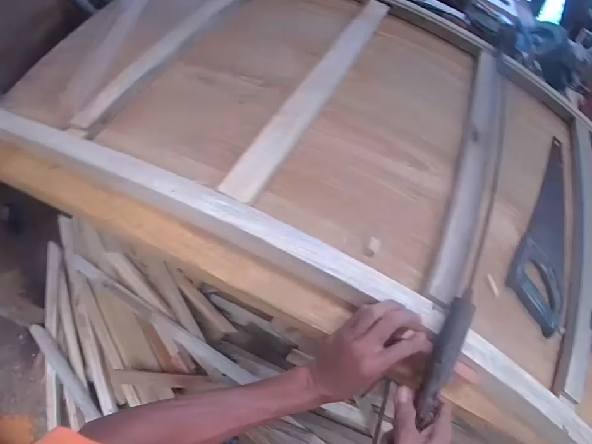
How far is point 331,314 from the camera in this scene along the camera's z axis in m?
0.480

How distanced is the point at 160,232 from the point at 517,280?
1.787 ft

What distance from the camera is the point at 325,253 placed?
0.474m

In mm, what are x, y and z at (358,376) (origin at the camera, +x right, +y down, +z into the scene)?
(75, 165, 403)

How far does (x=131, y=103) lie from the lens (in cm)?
63.3

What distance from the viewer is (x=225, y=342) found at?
1407mm

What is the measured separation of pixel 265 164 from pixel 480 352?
1.247 feet

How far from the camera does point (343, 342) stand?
1.401 ft

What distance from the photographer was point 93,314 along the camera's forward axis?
1.248 metres

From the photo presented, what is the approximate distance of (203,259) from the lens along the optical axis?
0.491 metres

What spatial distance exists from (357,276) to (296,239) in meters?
0.087

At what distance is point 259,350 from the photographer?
4.475ft

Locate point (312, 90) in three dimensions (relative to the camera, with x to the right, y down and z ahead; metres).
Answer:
(0.036, -0.219, 0.626)

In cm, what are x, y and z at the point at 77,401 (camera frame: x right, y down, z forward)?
(-79.6, 65.3, 115.8)

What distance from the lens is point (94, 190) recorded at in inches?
20.09

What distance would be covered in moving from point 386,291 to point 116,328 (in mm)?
1121

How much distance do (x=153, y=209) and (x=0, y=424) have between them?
4.836 ft
